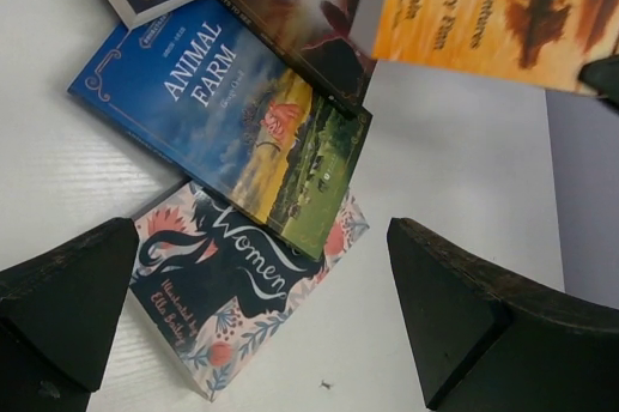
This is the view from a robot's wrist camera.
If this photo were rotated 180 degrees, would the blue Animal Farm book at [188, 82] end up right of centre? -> yes
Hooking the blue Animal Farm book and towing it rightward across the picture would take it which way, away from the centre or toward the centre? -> toward the centre
